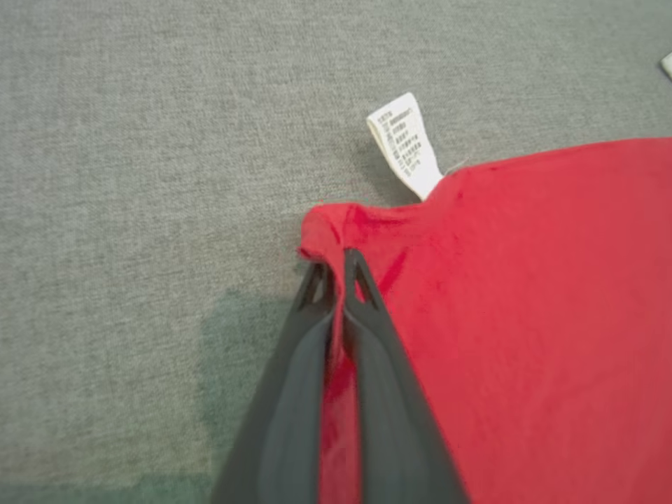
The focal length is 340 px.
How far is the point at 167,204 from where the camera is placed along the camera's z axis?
105 mm

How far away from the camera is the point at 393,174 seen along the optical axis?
0.414 ft

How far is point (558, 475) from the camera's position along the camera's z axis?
4.39 inches

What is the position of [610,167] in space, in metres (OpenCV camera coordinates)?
(0.124, -0.038, 0.155)

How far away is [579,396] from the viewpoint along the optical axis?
121mm

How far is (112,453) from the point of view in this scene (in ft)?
0.286

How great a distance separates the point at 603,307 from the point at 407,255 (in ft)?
0.266

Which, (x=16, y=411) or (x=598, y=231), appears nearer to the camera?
(x=16, y=411)

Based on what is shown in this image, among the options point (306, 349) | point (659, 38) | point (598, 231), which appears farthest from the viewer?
point (659, 38)

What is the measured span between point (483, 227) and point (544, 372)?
0.055m

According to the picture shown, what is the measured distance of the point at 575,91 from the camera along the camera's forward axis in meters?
0.164

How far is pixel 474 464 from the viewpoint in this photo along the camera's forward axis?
0.107 metres

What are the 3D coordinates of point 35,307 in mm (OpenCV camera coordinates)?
(-84, 16, 90)

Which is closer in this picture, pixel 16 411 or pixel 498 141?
pixel 16 411

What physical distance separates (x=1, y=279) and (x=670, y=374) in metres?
0.230

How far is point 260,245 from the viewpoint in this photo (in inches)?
4.27

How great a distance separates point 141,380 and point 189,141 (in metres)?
0.075

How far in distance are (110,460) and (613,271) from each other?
18.4 cm

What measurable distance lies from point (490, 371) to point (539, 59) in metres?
0.150

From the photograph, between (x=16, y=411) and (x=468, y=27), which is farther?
(x=468, y=27)

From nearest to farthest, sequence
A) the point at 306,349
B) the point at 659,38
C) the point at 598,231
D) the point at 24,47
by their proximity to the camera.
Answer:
the point at 306,349
the point at 24,47
the point at 598,231
the point at 659,38

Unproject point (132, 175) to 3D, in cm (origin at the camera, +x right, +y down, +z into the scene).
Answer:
(-6.5, -2.4, 10.5)

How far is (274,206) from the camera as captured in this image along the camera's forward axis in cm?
11.3
